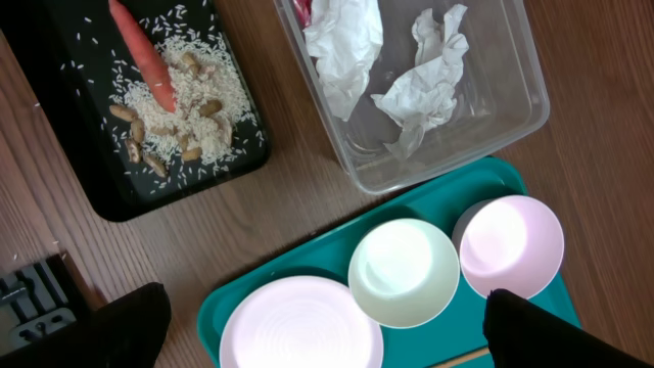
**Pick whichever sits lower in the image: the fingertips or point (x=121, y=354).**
Point (x=121, y=354) is lower in the image.

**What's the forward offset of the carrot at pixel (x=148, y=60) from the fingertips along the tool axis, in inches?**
Approx. 10.6 in.

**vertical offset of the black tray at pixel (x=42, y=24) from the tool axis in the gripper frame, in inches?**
It's 2.8 in up.

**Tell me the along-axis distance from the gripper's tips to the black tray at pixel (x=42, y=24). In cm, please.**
29.4 cm in the pointing direction.

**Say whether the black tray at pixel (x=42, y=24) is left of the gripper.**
yes

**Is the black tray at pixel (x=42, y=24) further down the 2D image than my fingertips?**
No.

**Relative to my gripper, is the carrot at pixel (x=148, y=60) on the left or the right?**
The carrot at pixel (x=148, y=60)? left.

